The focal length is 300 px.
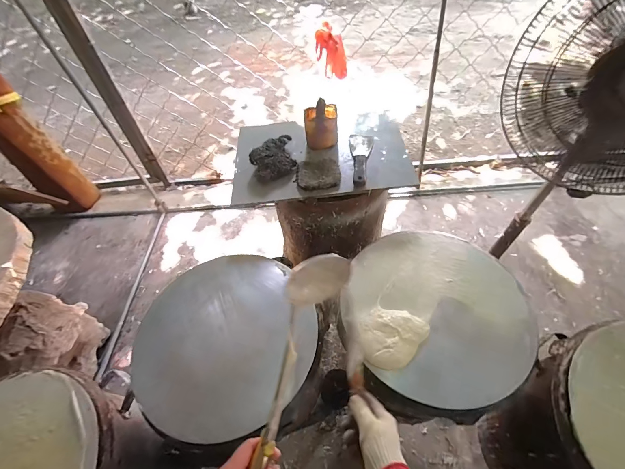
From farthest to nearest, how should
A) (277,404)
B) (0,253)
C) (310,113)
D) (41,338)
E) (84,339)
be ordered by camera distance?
1. (84,339)
2. (41,338)
3. (0,253)
4. (310,113)
5. (277,404)

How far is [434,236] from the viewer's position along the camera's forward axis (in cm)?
75.1

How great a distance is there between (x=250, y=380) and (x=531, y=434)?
624 mm

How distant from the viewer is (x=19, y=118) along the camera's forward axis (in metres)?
1.782

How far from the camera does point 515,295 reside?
0.622 m

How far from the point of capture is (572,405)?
0.512m

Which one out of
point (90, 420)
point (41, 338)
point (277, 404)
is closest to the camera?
point (277, 404)

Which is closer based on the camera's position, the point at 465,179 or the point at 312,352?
the point at 312,352

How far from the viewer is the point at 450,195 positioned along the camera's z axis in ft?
6.369

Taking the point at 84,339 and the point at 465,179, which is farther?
the point at 465,179

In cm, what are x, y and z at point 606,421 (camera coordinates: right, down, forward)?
(49.8, 31.7, 50.3)

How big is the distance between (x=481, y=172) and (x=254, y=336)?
2062mm

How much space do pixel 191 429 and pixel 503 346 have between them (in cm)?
61.4

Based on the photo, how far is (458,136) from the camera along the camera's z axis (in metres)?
2.389

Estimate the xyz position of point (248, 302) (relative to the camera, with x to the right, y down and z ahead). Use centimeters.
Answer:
(-14.8, 15.8, 68.6)

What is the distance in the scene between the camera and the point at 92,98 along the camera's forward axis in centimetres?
186.4

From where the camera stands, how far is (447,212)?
182.0 cm

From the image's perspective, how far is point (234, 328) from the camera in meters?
0.643

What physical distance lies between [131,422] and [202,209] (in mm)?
1482

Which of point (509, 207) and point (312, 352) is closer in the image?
point (312, 352)

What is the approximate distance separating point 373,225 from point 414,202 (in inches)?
43.00

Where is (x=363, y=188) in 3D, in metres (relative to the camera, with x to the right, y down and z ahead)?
(0.128, -0.116, 0.754)

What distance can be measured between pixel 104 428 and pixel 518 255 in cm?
186.6
